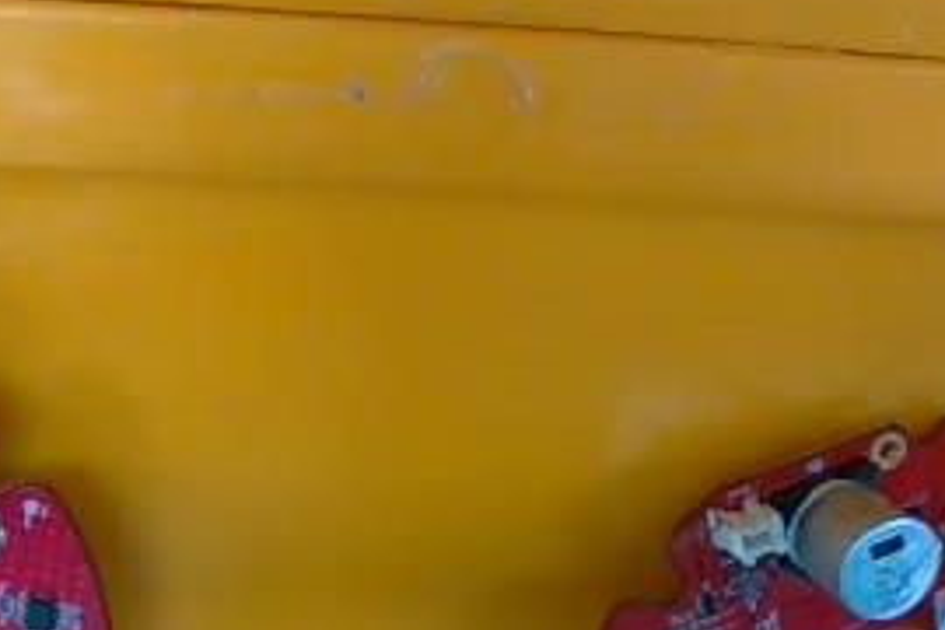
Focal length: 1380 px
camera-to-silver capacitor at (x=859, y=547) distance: 0.19 m
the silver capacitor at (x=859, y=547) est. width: 0.02 m
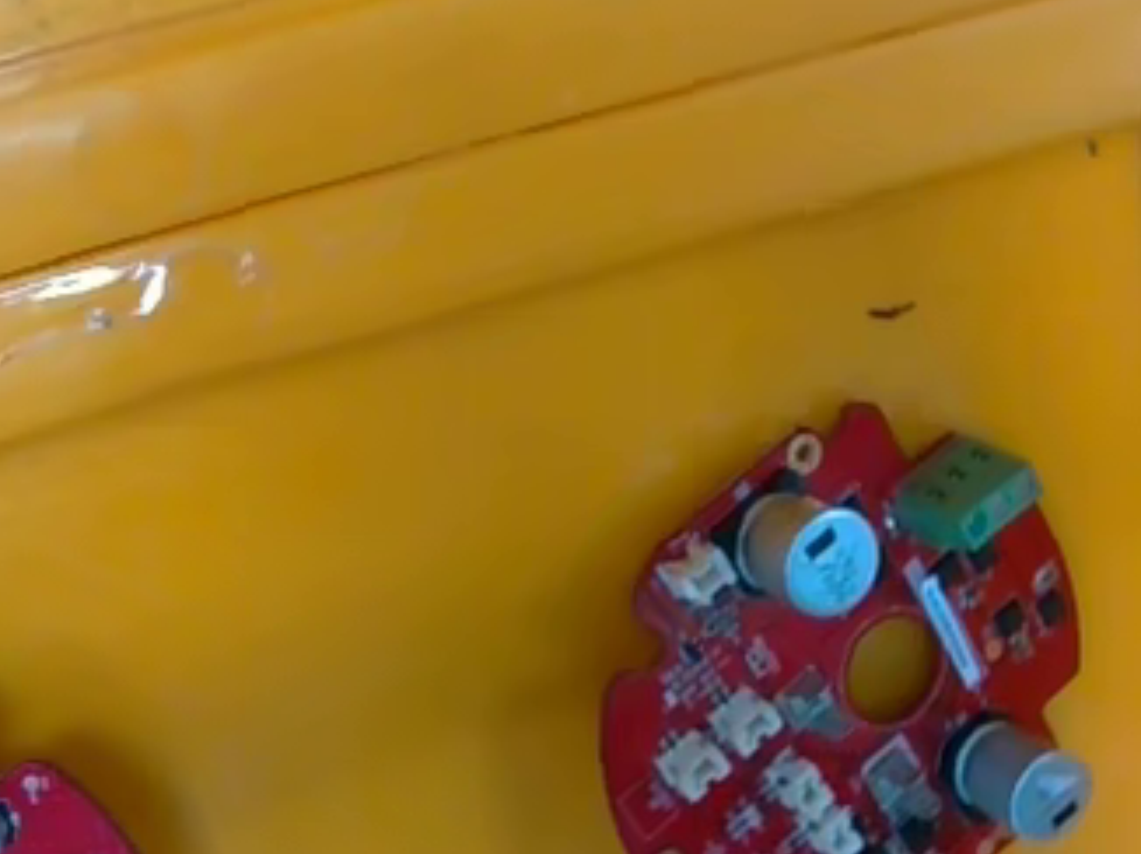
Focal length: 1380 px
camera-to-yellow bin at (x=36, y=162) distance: 0.13 m
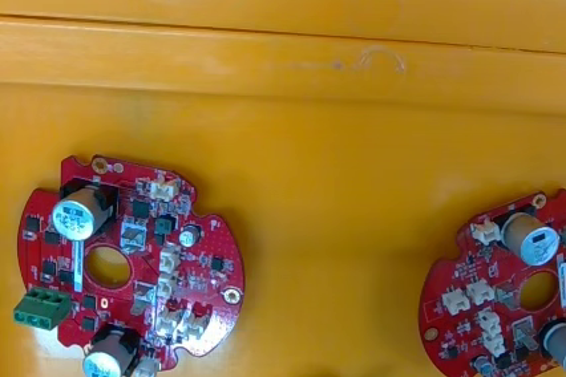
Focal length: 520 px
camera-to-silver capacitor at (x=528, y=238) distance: 0.19 m
